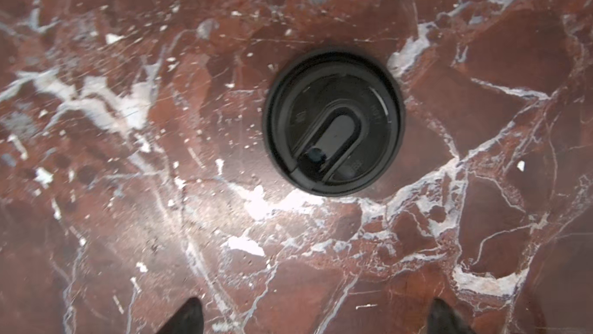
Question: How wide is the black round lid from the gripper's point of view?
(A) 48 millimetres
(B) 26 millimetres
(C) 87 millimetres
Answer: C

